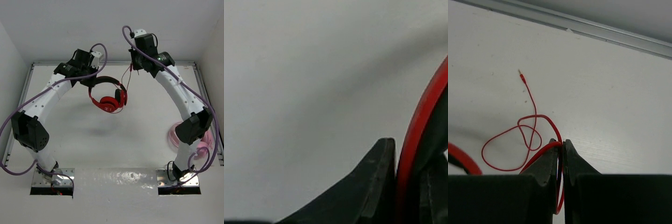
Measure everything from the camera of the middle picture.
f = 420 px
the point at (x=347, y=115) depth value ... 15 in
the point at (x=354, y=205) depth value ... 4 in
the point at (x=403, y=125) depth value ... 15 in
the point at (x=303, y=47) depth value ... 15 in
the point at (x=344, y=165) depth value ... 15 in
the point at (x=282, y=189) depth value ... 16 in
